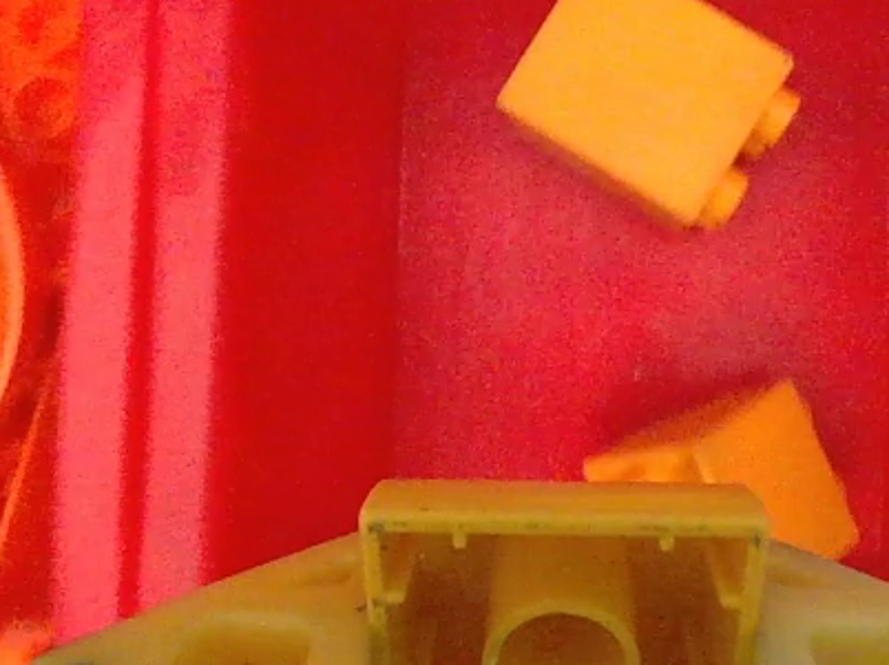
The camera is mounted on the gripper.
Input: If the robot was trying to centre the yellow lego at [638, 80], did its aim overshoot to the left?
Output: yes
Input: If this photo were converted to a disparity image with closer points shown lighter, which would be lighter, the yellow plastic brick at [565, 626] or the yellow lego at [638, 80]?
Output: the yellow plastic brick
